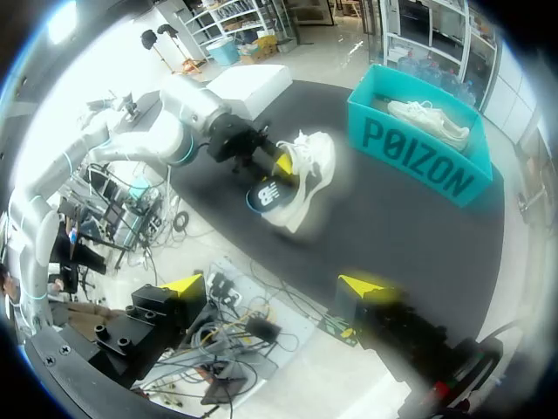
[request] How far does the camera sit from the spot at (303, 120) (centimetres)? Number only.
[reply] 56
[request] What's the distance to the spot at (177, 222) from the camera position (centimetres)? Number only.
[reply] 158
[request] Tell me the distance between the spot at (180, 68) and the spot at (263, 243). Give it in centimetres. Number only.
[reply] 536
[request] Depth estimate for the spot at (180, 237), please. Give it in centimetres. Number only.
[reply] 151
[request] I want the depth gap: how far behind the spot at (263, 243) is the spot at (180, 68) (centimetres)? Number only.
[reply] 283
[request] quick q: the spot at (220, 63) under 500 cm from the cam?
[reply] yes
